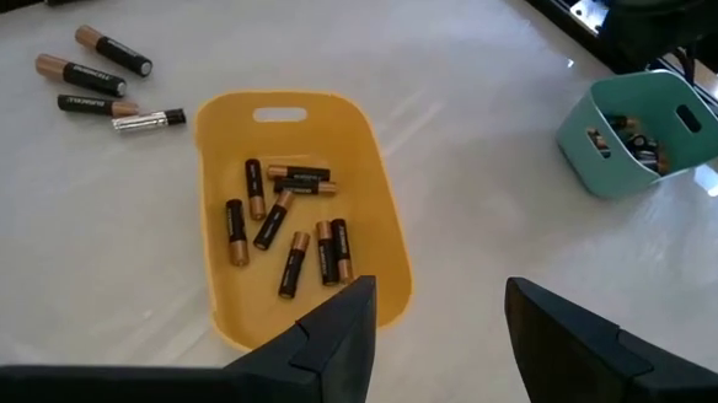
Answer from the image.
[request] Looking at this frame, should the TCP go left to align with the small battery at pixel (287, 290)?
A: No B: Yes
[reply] B
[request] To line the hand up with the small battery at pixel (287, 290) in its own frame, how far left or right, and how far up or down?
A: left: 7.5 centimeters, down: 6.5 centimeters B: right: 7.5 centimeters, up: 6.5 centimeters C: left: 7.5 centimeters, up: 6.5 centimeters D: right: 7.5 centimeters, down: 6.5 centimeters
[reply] A
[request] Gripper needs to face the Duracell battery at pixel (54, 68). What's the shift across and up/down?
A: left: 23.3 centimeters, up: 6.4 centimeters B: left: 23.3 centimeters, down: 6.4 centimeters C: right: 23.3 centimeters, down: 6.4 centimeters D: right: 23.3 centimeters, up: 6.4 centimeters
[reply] A
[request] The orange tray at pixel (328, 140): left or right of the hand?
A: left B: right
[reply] A
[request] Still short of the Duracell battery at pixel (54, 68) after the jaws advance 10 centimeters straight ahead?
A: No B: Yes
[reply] B
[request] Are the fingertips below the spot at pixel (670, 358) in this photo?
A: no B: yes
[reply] A
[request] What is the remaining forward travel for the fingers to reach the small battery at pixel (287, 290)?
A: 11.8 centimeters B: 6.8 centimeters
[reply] A
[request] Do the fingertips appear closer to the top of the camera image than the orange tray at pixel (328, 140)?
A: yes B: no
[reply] B
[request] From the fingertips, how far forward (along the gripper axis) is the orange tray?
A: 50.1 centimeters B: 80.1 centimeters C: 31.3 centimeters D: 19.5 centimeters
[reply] D
